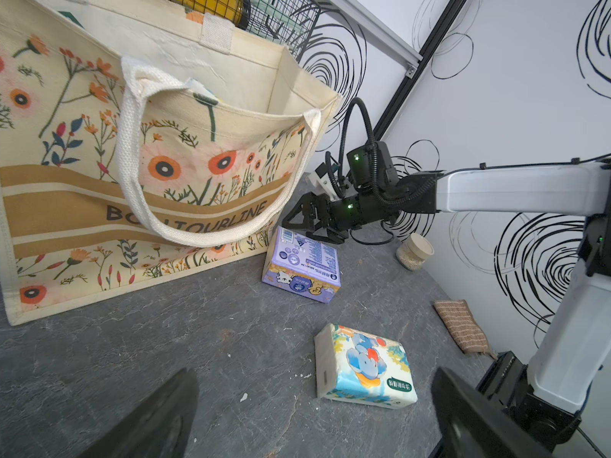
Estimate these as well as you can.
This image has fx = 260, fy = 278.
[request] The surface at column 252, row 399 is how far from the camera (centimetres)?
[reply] 33.2 centimeters.
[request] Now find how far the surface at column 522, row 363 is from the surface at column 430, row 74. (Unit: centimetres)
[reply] 81.8 centimeters.
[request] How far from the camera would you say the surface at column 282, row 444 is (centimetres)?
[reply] 31.3 centimeters.
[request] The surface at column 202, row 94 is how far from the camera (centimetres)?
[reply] 19.8 centimeters.
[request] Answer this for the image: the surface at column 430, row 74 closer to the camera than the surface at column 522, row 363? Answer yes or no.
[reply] No.
